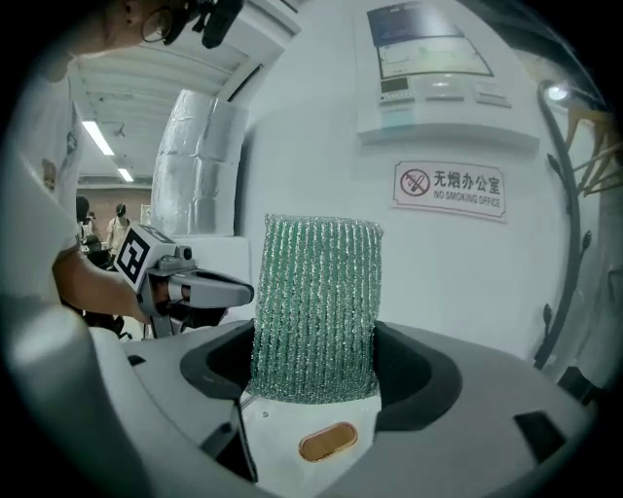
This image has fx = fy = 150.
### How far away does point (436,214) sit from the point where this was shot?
24.8 cm

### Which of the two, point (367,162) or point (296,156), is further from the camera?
point (296,156)

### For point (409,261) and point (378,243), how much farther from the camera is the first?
17.9 cm

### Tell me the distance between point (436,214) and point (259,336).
35.8 cm

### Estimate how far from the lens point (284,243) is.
10.5 cm

